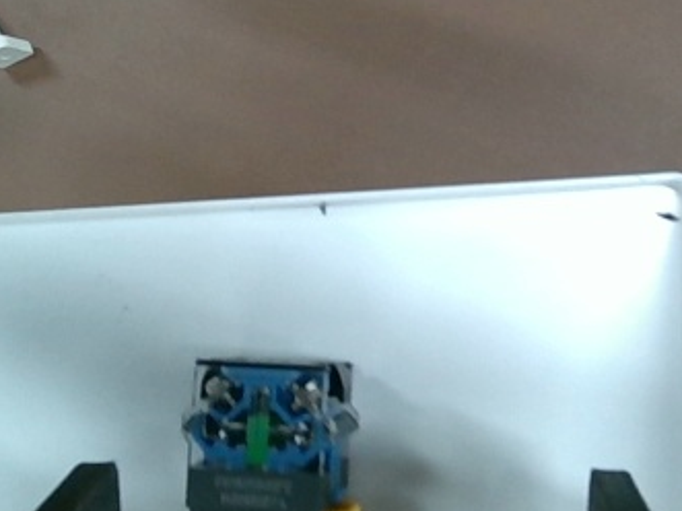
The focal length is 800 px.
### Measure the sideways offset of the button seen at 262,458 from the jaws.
left: 2.5 cm

